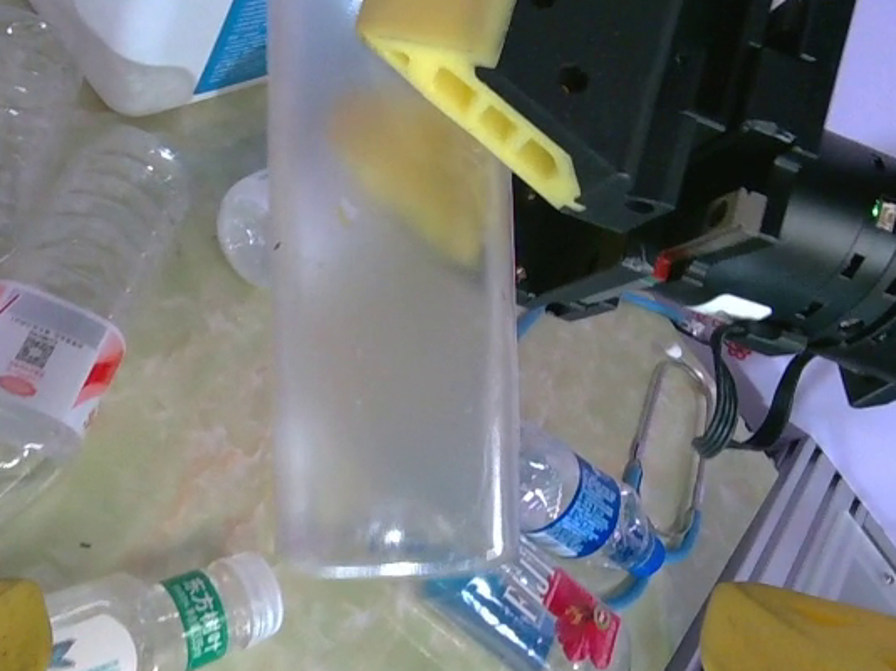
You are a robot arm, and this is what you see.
- Numbering the items starting from the image's left edge, which gets number 1, the green-labelled bottle at pixel (148, 628) or the blue-labelled bottle at pixel (593, 510)?
- The green-labelled bottle
- If the blue-labelled bottle at pixel (593, 510) were spun around to face directly toward the green-labelled bottle at pixel (148, 628), which side of the picture would it be facing, right or left?
- Left
- If the photo is cropped starting at the upper edge, would the blue-labelled bottle at pixel (593, 510) be removed before the green-labelled bottle at pixel (148, 628)?
- Yes
